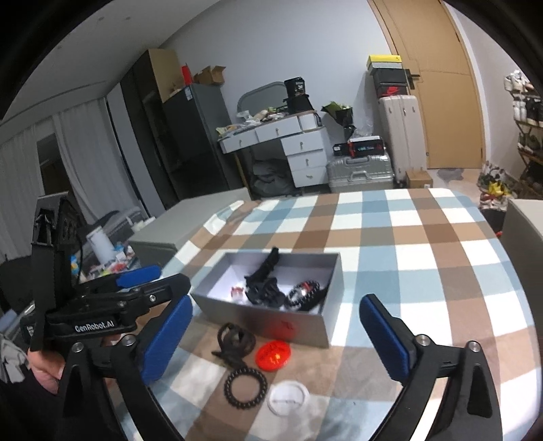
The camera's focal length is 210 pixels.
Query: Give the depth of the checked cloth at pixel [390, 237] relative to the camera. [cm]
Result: Maybe 33.5 centimetres.
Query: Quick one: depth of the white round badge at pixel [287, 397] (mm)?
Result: The camera is 164 millimetres from the white round badge at pixel [287, 397].
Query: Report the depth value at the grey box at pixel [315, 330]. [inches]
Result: About 7.5 inches from the camera.
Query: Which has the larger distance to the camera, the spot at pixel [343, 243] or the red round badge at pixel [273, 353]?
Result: Looks like the spot at pixel [343, 243].
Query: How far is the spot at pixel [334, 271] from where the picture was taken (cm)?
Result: Around 22.0 centimetres.
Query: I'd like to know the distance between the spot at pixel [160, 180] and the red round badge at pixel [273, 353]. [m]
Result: Around 2.894 metres.
